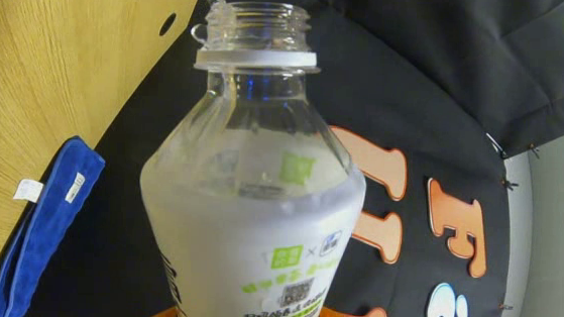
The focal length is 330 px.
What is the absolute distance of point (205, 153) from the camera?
6.3cm

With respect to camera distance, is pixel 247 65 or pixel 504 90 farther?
pixel 504 90

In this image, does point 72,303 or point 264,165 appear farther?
point 72,303

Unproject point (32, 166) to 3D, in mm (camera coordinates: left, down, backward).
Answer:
(288, 9, -295)

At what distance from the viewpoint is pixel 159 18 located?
453mm

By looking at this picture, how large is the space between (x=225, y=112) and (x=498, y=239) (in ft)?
4.007

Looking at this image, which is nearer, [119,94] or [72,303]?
[72,303]

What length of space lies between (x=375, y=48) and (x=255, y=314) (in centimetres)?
86.9

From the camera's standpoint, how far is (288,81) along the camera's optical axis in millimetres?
67

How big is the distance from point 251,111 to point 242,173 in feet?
0.052

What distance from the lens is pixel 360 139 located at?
70.9 cm

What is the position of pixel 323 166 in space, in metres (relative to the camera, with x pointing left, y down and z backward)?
(-0.008, 0.002, -0.065)

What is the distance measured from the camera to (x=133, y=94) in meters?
0.561

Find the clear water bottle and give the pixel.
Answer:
(254,226)

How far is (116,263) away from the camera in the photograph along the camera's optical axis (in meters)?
0.432

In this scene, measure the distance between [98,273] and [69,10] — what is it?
1.379ft

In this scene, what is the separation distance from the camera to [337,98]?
0.714 metres

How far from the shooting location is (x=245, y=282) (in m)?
0.062
